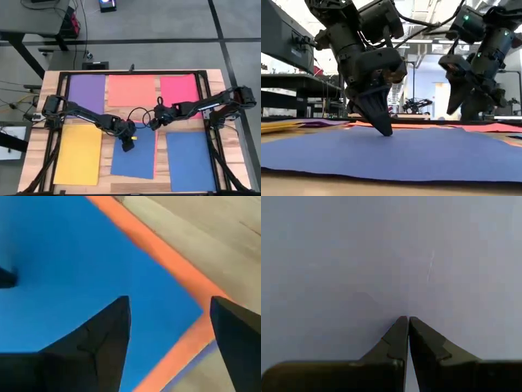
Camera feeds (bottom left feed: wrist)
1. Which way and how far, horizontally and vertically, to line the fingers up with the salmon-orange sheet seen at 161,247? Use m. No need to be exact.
left 0.01 / up 0.02
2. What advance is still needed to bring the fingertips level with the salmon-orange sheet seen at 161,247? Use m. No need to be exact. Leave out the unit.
0.04
